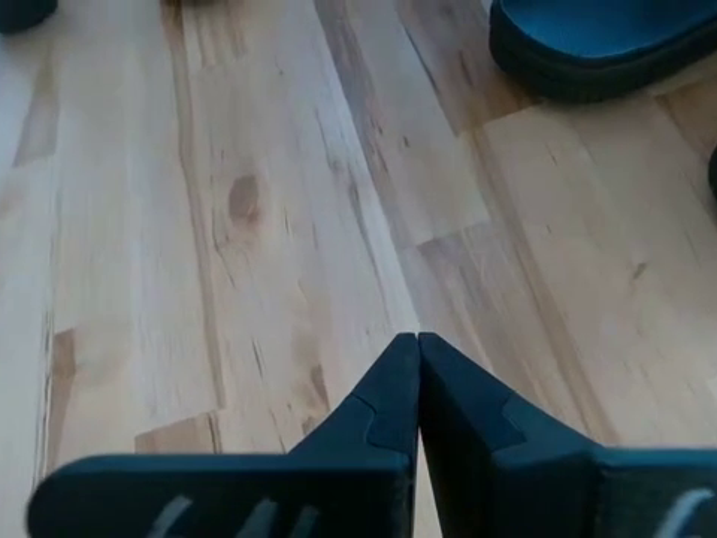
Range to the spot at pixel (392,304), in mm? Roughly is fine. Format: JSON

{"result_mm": 204}

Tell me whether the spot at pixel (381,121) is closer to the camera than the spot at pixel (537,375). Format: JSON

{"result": false}

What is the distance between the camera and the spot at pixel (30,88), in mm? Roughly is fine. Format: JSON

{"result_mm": 338}

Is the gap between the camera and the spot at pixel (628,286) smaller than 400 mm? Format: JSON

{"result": true}

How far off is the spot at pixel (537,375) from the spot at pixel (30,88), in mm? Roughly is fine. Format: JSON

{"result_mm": 373}

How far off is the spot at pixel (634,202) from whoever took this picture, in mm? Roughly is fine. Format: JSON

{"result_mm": 196}

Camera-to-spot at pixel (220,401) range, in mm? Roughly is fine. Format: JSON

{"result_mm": 206}

